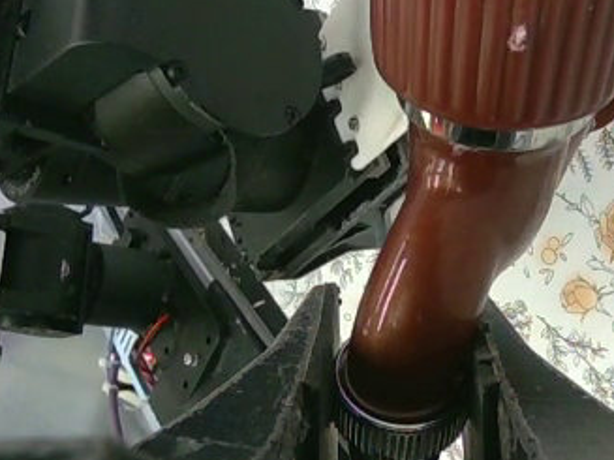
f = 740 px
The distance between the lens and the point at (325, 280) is 47.0 centimetres.
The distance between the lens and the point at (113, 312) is 56.9 centimetres.
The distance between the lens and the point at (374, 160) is 28.1 centimetres.
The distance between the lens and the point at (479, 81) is 8.9 centimetres.
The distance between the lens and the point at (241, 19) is 19.6 centimetres.
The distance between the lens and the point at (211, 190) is 22.9 centimetres.
